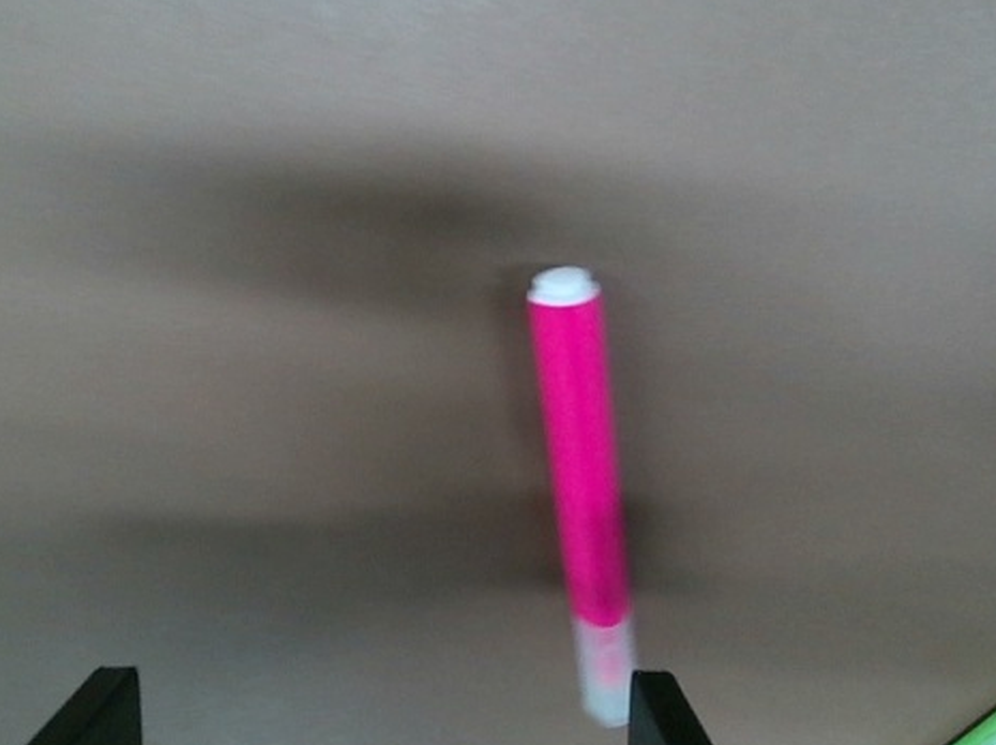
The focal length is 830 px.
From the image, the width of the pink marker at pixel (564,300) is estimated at 0.6 inches.
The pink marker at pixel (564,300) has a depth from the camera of 7.5 inches.
